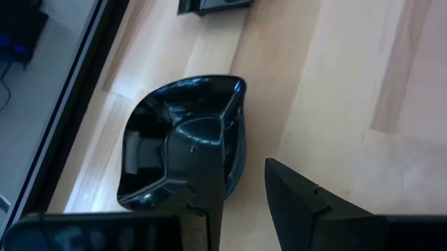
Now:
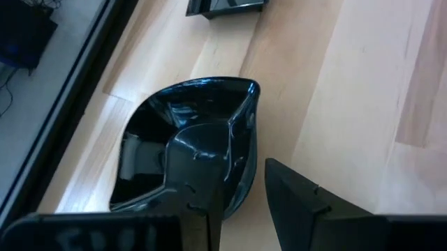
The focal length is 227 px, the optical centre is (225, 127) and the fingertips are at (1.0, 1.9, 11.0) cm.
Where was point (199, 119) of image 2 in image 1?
[193, 115]
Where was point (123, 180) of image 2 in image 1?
[127, 174]
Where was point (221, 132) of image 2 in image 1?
[214, 125]
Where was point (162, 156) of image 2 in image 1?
[161, 151]
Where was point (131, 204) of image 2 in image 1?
[137, 195]
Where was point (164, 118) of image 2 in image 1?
[161, 115]
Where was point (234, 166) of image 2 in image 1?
[226, 157]
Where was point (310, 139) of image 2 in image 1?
[294, 130]
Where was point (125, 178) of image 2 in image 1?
[129, 172]
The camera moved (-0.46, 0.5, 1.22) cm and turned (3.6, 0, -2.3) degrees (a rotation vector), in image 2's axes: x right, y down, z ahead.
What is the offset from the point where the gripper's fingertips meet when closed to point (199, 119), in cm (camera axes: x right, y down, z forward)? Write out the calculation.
In image 1: (193, 115)
Lens distortion: small
Corrected for the turn = (193, 115) rotated by (-3.6, 0, 2.3) degrees = (193, 128)
Disparity in y = 128 - 119 = 9 px, too small to triangulate
Depth by eye ~ 14.4 cm
Right of the camera = (x - centre x) * depth / focal length = (199 - 225) * 14.4 / 227 = -1.6 cm
Down from the camera = (y - centre y) * depth / focal length = (119 - 127) * 14.4 / 227 = -0.5 cm
Offset = (right, down, depth) - fingertips = (-1.6, -0.5, 14.4) - (1.0, 1.9, 11.0) = (-2.6, -2.4, 3.4) cm
Between the fingers? no
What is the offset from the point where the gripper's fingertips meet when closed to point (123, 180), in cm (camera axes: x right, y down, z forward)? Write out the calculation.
In image 1: (127, 174)
Lens distortion: small
Corrected for the turn = (127, 174) rotated by (-3.6, 0, 2.3) degrees = (123, 185)
Disparity in y = 185 - 180 = 5 px, too small to triangulate
Depth by eye ~ 13.9 cm
Right of the camera = (x - centre x) * depth / focal length = (123 - 225) * 13.9 / 227 = -6.2 cm
Down from the camera = (y - centre y) * depth / focal length = (180 - 127) * 13.9 / 227 = 3.2 cm
Offset = (right, down, depth) - fingertips = (-6.2, 3.2, 13.9) - (1.0, 1.9, 11.0) = (-7.2, 1.3, 2.9) cm
Between the fingers? no
